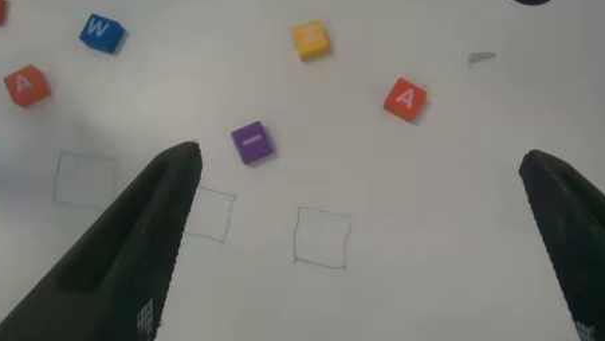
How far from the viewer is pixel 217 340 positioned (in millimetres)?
378

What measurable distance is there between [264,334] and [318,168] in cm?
15.5

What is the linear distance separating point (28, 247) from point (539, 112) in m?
0.495

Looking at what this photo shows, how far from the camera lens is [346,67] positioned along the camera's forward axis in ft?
1.407

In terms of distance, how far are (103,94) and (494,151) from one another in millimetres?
382

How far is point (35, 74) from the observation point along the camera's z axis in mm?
434

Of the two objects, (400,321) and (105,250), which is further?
(400,321)

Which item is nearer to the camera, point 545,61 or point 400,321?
point 400,321

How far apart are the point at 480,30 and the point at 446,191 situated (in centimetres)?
17.0

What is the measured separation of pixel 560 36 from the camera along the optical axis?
42.2 cm

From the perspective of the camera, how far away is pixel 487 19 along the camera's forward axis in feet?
1.414

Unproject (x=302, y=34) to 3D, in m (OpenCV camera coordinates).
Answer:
(0.001, -0.131, 0.422)

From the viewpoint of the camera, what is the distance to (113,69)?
17.54 inches

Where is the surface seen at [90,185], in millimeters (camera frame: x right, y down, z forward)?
(-198, 15, 418)

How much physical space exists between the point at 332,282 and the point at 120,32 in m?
0.321

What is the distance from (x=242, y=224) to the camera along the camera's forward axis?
40.0 centimetres

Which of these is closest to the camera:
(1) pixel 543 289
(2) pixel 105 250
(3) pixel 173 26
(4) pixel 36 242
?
(2) pixel 105 250

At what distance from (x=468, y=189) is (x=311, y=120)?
6.32 inches

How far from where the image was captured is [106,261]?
9.5 centimetres

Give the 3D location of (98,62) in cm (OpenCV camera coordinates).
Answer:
(-20.3, -10.8, 44.8)

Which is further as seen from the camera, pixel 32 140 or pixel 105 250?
pixel 32 140

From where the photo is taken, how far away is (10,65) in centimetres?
45.5

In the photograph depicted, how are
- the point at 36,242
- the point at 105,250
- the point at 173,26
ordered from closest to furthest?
the point at 105,250 < the point at 36,242 < the point at 173,26
